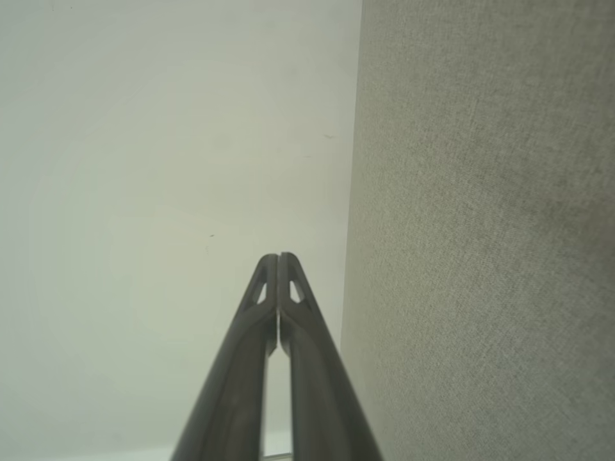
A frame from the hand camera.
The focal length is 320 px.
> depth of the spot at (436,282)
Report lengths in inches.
roughly 8.8 in
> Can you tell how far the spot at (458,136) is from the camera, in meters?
roughly 0.195 m
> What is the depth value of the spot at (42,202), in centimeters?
roughly 42.8 cm
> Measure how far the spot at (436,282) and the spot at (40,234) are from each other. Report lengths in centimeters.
roughly 53.6 cm
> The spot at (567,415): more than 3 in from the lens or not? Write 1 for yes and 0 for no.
1
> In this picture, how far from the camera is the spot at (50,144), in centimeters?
roughly 40.8 cm
